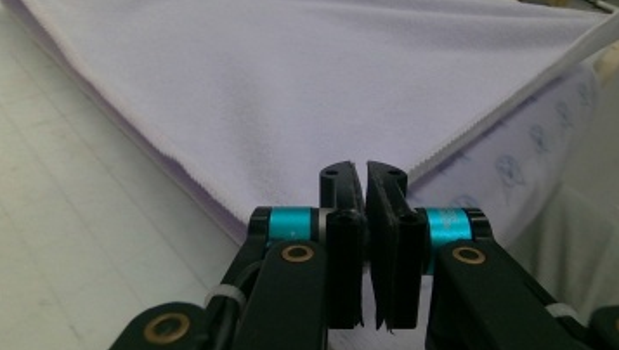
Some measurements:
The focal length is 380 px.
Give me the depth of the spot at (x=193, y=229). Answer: about 158 millimeters
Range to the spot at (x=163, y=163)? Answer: about 173 millimeters
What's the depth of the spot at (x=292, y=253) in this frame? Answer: about 74 millimeters
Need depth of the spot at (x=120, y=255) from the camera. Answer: about 146 millimeters
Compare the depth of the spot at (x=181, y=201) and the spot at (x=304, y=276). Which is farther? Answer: the spot at (x=181, y=201)
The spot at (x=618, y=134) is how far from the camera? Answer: about 1501 millimeters
